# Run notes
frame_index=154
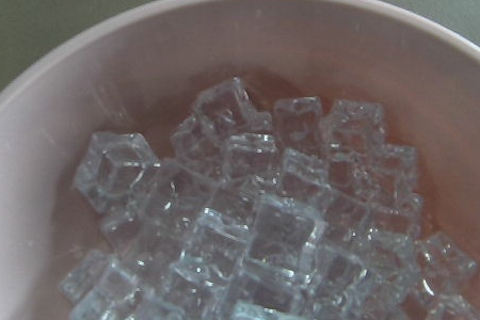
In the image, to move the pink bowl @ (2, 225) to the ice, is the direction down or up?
Up
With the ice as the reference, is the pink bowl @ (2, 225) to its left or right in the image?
Left
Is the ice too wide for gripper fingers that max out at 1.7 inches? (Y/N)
N
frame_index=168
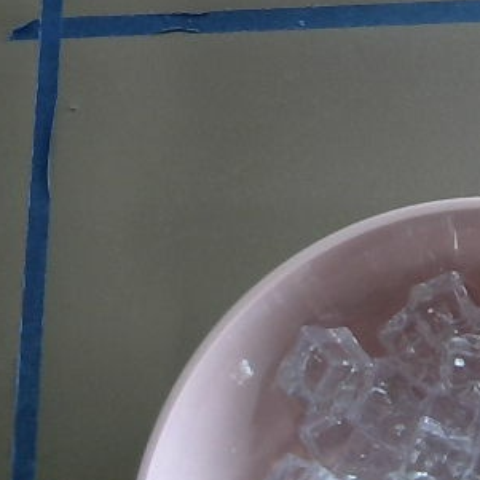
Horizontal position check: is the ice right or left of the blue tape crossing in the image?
Right
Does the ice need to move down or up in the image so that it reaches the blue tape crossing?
Up
